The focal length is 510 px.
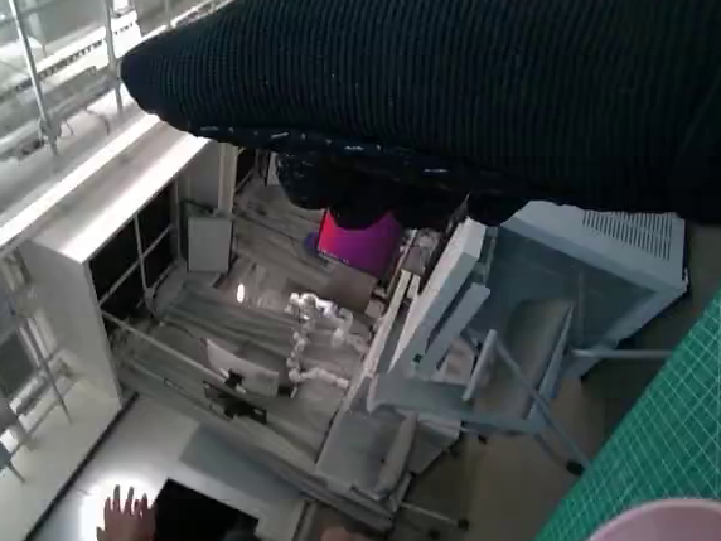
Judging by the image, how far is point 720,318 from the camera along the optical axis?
0.347 metres

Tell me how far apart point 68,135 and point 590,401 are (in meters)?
3.008

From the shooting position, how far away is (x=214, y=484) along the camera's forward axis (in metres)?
4.060

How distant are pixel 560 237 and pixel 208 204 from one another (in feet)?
11.807

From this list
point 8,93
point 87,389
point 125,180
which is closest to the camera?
point 8,93

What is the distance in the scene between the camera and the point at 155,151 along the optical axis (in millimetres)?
3478

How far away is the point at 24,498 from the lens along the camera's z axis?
3614 mm

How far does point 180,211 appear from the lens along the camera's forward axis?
445.3cm

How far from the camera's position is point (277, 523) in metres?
4.011

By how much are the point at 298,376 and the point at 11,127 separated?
2677mm

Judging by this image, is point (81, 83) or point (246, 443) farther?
point (246, 443)

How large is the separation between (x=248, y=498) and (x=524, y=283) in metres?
3.268

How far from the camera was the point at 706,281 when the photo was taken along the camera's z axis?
1.490 metres

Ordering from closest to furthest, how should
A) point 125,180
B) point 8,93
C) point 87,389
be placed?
1. point 8,93
2. point 125,180
3. point 87,389

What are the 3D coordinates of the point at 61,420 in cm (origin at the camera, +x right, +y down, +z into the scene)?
(-235.2, 117.8, 393.4)

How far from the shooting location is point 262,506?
4.064 m

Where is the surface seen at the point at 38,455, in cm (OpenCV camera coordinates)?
(-242.6, 139.6, 376.8)

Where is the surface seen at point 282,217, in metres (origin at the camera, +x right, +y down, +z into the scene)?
(-0.887, -0.604, 5.801)

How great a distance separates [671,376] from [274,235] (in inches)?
213.55

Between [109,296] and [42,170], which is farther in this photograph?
[109,296]

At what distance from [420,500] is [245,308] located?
7.812ft

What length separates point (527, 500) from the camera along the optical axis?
6.610 ft
